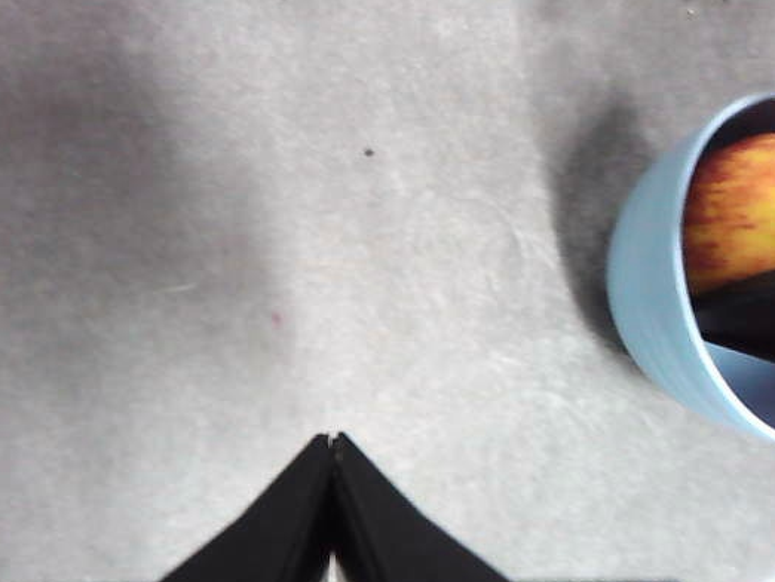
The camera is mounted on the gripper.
the bowl at pixel <645, 288> vert. offset from the gripper's centerline, wrist cam (m) ... 0.005 up
